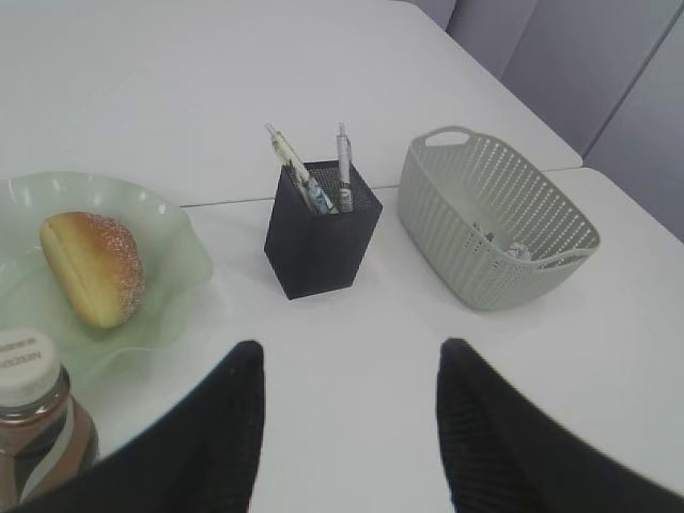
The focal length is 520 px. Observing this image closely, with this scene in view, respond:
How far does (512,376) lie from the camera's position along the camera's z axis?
0.506 metres

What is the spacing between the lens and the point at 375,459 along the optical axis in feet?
1.348

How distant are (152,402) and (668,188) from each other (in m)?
0.941

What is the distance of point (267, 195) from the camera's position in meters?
0.607

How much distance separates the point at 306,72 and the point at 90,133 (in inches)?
14.39

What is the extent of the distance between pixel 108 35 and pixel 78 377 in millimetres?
580

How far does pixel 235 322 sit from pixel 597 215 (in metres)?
0.557

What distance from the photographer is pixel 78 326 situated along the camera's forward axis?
422mm

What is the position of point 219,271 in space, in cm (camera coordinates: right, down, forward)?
(-11.9, 3.3, 50.6)

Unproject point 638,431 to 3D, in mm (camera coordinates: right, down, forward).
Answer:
(277, 182, 498)

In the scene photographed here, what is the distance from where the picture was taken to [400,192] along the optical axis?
2.024ft

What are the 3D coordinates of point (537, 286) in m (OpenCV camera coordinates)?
(0.193, 0.049, 0.526)

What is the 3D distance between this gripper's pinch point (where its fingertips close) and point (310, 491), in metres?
0.302

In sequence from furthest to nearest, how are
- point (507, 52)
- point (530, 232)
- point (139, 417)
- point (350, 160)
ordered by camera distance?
point (507, 52)
point (530, 232)
point (350, 160)
point (139, 417)

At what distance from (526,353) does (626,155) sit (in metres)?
0.665

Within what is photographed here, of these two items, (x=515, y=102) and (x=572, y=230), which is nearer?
(x=572, y=230)

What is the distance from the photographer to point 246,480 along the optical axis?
0.102m

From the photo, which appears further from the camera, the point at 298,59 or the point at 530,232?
the point at 298,59

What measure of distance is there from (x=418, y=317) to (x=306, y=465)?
192 mm

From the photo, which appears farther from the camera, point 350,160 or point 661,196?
point 661,196

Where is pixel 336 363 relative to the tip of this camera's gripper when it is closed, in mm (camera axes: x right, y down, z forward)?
(-9, 80, 344)

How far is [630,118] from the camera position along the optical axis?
1.005m

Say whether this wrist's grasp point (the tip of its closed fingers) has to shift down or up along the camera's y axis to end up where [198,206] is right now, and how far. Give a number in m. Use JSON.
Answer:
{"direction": "up", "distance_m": 0.065}

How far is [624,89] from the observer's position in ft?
3.330

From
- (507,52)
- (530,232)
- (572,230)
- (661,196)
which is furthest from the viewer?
(507,52)

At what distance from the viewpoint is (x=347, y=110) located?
2.611 ft

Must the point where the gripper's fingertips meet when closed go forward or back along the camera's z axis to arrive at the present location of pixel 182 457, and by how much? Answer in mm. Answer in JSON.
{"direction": "back", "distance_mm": 47}
